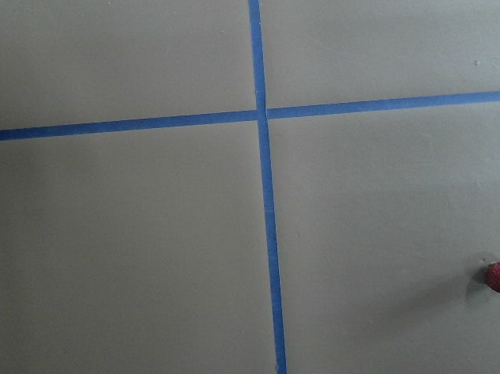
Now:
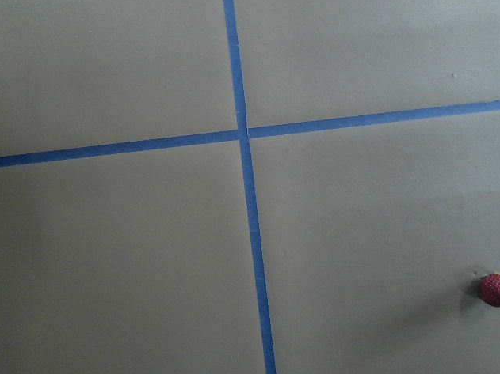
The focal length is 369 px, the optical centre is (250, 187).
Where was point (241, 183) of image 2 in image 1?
[257, 163]
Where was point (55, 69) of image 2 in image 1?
[72, 40]
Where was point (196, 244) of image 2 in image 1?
[211, 223]
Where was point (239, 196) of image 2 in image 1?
[255, 177]
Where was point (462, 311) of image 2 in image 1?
[468, 296]
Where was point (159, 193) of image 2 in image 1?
[176, 171]
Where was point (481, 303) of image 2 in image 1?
[487, 289]
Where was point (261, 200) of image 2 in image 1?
[277, 181]
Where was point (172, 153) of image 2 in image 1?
[189, 131]
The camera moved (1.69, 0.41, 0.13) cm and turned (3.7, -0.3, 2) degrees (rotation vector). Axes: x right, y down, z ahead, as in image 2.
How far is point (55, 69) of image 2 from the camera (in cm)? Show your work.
Same point in image 1: (72, 40)
Lens distortion: small
With the camera's turn undone = (72, 40) rotated by (-3.7, 0.3, -2) degrees = (74, 73)
Disparity in x = 74 - 55 = 19 px
Pixels from centre = 74 - 250 = -176 px
Depth = (focal length * move right - pixels from centre * move ahead) / disparity = (369 * 1.69 - (-176) * 0.13) / 19 = (623.61 - (-22.88)) / 19 = 646.49 / 19 = 34.0 cm
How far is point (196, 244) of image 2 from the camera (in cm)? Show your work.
Same point in image 1: (211, 223)
Lens distortion: small
With the camera's turn undone = (211, 223) rotated by (-3.7, 0.3, -2) degrees = (214, 249)
Disparity in x = 214 - 196 = 18 px
Pixels from centre = 214 - 250 = -36 px
Depth = (focal length * move right - pixels from centre * move ahead) / disparity = (369 * 1.69 - (-36) * 0.13) / 18 = (623.61 - (-4.68)) / 18 = 628.29 / 18 = 34.9 cm
